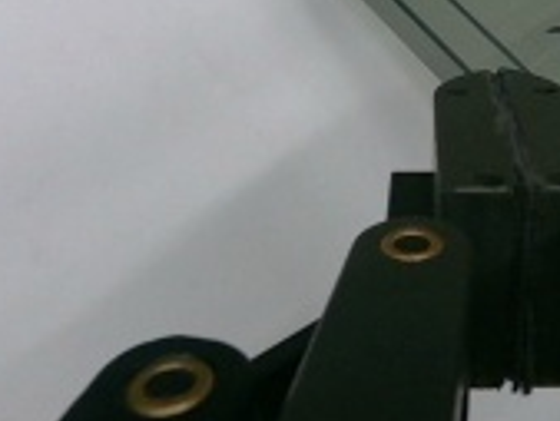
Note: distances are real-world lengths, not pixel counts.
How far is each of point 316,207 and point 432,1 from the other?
49mm

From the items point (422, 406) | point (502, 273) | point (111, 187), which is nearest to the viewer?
point (422, 406)

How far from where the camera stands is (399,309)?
67 mm

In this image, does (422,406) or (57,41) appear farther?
(57,41)

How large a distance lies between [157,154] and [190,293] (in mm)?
29

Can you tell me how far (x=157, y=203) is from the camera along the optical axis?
0.15 metres

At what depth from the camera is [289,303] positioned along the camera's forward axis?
0.14 m

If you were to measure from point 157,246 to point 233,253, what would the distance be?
15mm

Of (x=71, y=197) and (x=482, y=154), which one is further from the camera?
(x=71, y=197)

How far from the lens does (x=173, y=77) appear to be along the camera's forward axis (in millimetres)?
158

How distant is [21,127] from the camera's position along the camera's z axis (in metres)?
0.16

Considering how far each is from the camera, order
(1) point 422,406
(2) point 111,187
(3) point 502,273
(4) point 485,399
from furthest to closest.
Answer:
(2) point 111,187, (4) point 485,399, (3) point 502,273, (1) point 422,406

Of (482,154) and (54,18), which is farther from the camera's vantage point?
(54,18)

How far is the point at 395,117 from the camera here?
0.491 feet

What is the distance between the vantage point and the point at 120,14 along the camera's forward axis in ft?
0.54

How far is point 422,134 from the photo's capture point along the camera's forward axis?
148 millimetres

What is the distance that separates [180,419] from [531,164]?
0.05 m

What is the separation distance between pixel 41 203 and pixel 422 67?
0.265ft

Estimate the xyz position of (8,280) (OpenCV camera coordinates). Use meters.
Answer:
(-0.049, 0.013, 0.150)

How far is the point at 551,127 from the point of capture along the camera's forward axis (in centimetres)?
9.2

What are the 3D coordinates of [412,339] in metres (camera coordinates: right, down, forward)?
(0.012, 0.011, 0.063)

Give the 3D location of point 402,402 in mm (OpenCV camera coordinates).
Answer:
(10, 15, 57)

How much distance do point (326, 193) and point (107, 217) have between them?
4.2 centimetres
